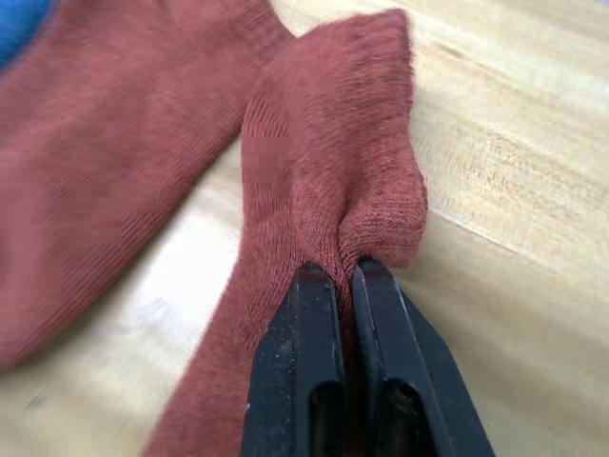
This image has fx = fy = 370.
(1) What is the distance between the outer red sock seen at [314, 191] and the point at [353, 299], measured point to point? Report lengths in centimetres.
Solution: 2.9 cm
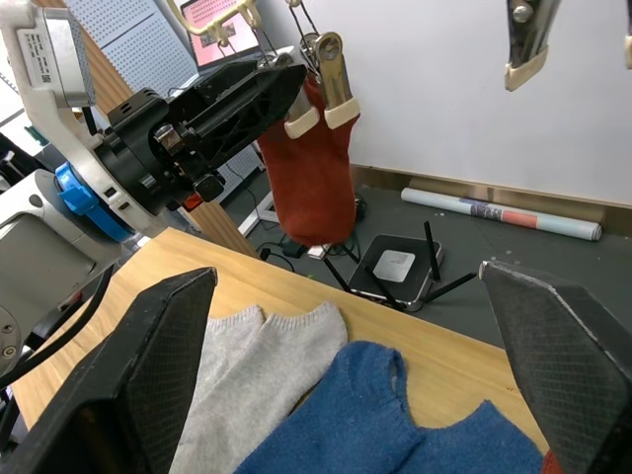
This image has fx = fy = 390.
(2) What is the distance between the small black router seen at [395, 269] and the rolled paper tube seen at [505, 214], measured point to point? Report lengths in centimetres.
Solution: 36.4 cm
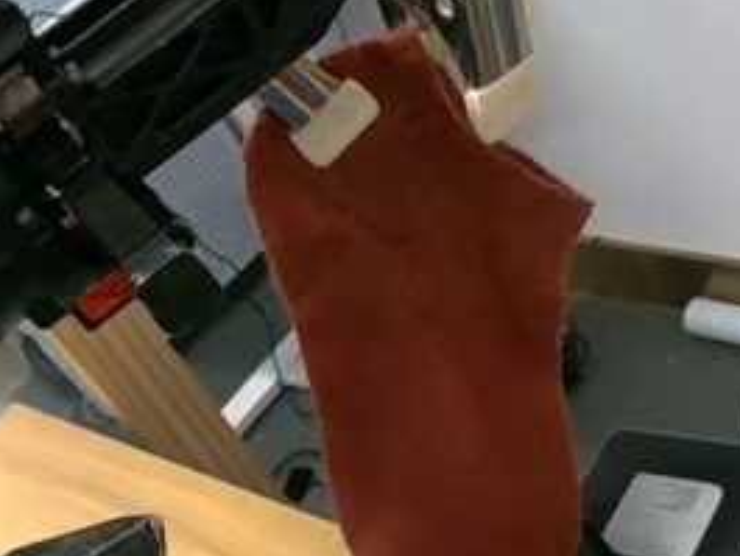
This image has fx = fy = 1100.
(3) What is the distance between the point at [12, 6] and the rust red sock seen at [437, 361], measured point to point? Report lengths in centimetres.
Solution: 16.1 cm
